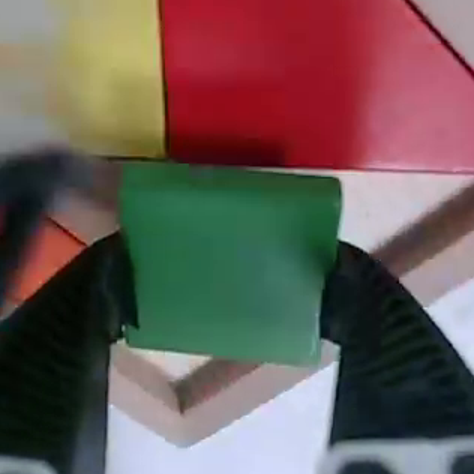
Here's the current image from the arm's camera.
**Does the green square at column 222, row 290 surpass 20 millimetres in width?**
yes

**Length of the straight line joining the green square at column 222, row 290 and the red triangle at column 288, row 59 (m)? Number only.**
0.04

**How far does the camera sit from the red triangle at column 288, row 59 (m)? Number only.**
0.11

